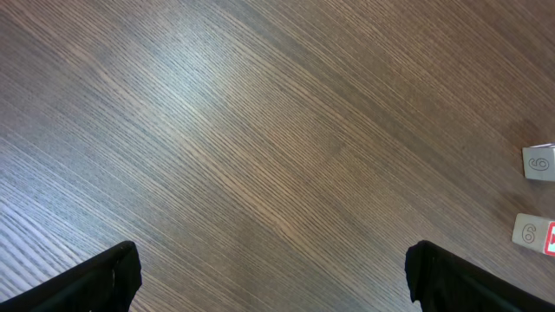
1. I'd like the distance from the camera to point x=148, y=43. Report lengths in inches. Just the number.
9.3
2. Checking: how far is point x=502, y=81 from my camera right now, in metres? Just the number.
0.267
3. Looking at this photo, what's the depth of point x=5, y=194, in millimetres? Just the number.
227
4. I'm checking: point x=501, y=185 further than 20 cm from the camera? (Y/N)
Y
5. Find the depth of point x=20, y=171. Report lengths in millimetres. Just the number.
228
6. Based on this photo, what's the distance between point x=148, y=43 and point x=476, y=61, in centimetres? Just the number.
29.8
